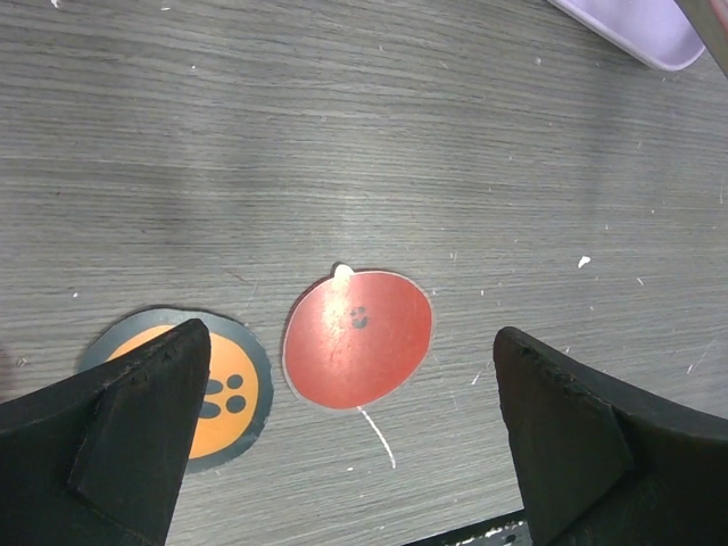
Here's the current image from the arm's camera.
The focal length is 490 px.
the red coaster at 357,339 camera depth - 10.3 inches
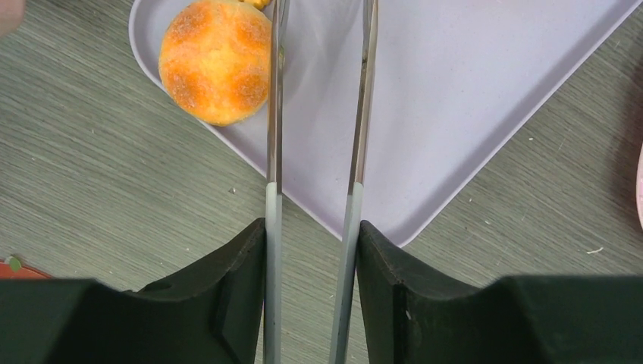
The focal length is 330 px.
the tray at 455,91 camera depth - 8.4 inches
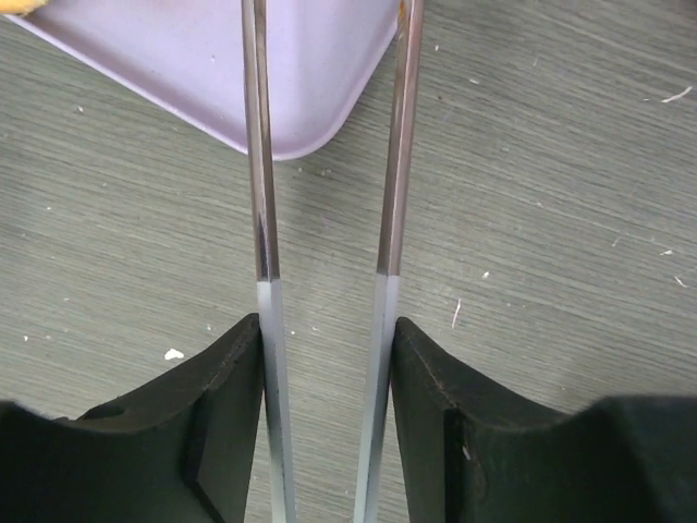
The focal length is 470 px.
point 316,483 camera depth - 11.1 inches
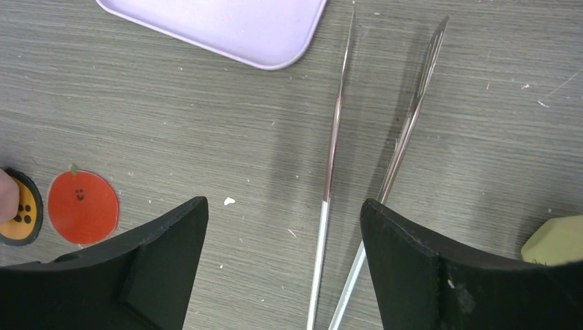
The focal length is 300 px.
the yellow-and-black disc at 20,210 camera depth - 12.7 inches
